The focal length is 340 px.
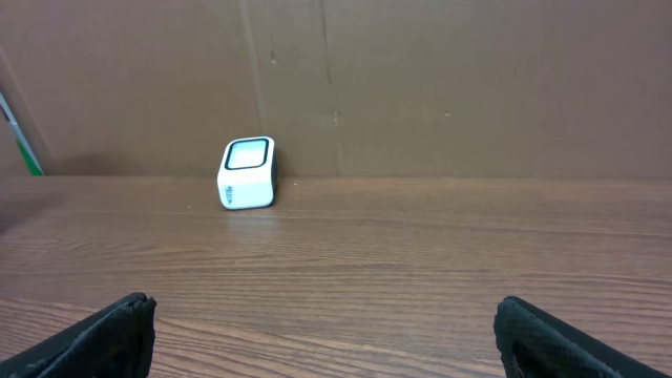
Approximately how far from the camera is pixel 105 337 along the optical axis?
7.5 centimetres

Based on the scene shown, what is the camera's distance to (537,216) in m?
0.462

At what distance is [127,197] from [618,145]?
2.842 feet

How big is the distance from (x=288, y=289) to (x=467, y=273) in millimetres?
201

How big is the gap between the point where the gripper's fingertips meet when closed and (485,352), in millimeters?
253

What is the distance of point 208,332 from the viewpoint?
337mm

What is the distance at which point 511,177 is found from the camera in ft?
1.893

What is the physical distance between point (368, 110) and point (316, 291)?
13.39 inches

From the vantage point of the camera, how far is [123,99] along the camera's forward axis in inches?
28.40

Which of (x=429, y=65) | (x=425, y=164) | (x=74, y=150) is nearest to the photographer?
(x=429, y=65)

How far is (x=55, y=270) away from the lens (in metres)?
0.464

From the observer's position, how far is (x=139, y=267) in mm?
452

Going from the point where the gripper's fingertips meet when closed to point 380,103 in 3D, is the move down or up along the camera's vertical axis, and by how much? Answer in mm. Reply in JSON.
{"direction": "up", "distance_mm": 179}

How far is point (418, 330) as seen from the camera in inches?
12.35

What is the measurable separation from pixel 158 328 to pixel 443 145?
0.491 metres

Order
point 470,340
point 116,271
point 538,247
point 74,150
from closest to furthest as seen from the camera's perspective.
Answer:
point 470,340
point 538,247
point 116,271
point 74,150

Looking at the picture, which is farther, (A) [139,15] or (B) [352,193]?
(A) [139,15]

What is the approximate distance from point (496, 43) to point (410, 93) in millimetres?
143

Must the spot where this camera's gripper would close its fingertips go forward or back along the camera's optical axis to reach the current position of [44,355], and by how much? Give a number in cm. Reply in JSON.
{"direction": "back", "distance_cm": 3.4}

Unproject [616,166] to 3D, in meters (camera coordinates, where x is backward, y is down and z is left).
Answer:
(-0.532, -0.033, -0.448)

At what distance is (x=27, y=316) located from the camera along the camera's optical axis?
38.5 centimetres

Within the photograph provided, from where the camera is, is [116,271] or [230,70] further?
[230,70]

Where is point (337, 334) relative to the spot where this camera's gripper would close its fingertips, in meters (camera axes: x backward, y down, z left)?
(-0.225, 0.103, -0.004)

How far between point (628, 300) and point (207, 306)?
421mm

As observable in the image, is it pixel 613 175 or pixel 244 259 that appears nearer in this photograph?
pixel 244 259

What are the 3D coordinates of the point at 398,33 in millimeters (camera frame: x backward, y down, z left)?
(-529, -241, -102)

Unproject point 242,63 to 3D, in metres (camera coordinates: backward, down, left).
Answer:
(-0.614, -0.224, 0.165)
